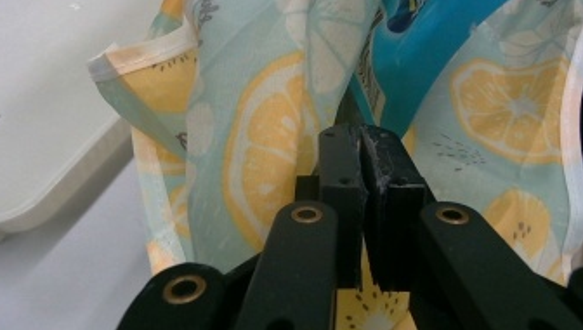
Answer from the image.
Who's farther from the camera here, the bag @ column 262, row 117 or the tray @ column 28, row 117?

tray

How far away does the surface at column 405, row 66 sit from the point where this was shot? Report lengths in millimeters. Number only.

121

Quick one: depth of the blue packet @ column 462, row 4? Report lengths in millimeters. Number only.

102

Based on this photo, what's the distance between the surface at column 540, row 237 and the blue packet @ column 462, row 4? Report lengths in millimeters. Number only.

80

Depth estimate for the surface at column 224, row 30, please. Report lengths in millimeters. Number only.

106

